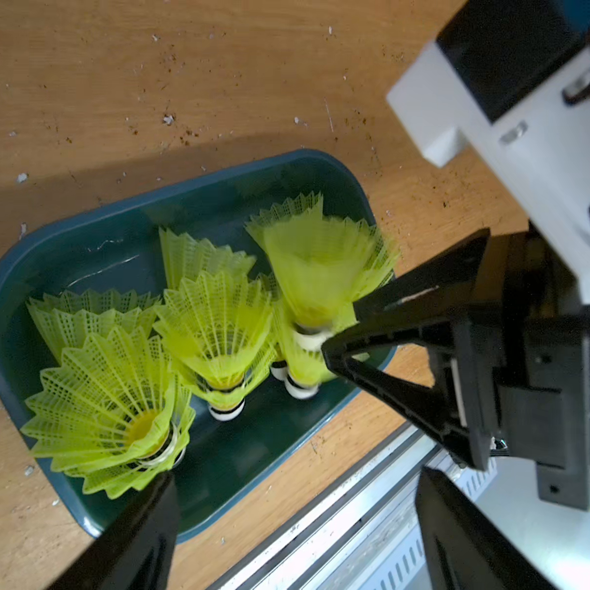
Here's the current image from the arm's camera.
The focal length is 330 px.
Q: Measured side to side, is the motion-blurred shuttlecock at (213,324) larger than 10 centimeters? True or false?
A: False
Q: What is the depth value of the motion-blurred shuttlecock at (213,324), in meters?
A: Around 0.192 meters
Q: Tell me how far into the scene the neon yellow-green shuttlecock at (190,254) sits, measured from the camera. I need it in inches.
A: Around 7.9 inches
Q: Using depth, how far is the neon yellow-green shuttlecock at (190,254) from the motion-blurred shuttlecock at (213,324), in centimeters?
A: Around 4.3 centimeters
